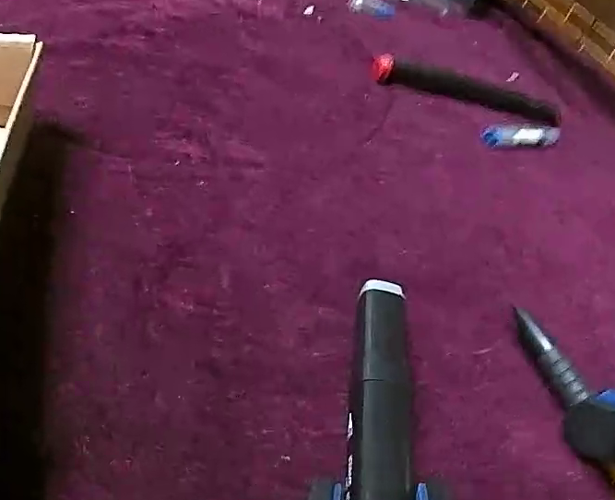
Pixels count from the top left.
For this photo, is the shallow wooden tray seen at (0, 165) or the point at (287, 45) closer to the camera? The shallow wooden tray seen at (0, 165).
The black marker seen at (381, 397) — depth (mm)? Around 134 mm.
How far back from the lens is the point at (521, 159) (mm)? Around 302 mm.
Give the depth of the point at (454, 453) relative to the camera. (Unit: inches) Around 5.9 in.
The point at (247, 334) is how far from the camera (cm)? Around 15.9 cm.
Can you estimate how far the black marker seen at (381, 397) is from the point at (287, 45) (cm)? Around 23.9 cm.
